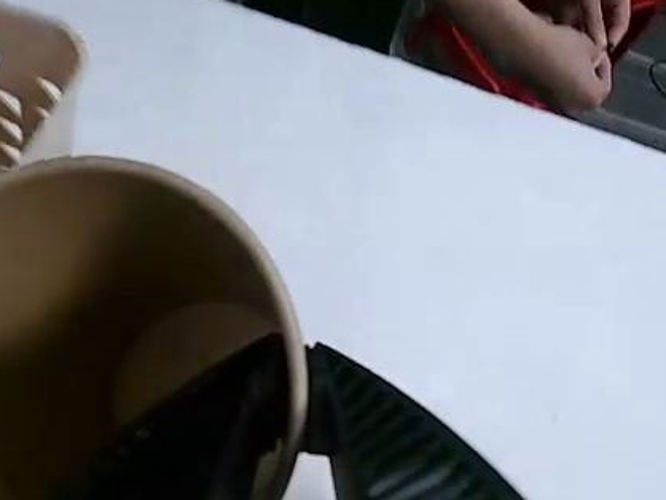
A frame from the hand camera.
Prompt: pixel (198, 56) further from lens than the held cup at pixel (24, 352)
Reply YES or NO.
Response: YES.

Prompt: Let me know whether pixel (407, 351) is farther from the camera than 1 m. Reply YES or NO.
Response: NO.

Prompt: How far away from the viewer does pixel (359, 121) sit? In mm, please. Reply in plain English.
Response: Pixel (359, 121) lies at roughly 468 mm from the camera.

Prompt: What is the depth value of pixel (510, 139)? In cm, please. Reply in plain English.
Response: The estimated depth of pixel (510, 139) from the camera is 51 cm.

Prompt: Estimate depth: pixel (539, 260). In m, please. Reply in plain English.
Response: The range from the camera to pixel (539, 260) is 0.46 m.

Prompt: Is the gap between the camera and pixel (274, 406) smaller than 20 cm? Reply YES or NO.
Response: YES.

